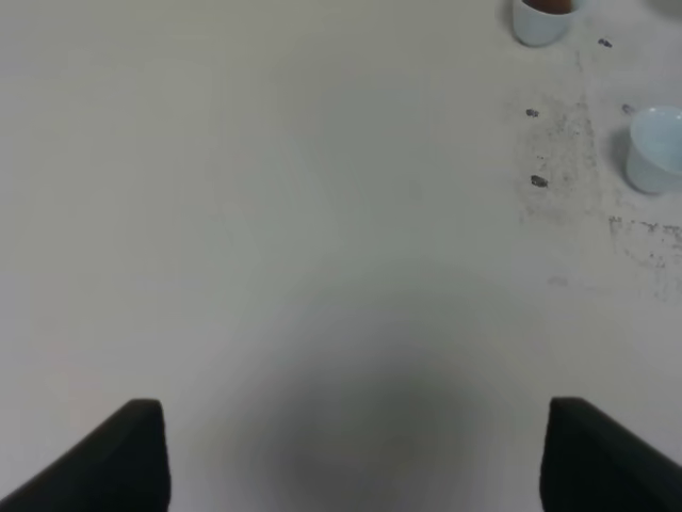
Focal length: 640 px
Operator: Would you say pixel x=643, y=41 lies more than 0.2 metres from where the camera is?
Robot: Yes.
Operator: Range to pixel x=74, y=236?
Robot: About 0.361 metres.
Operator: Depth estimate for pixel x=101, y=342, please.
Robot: About 0.328 metres.
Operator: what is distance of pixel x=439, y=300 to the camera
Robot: About 0.358 metres.
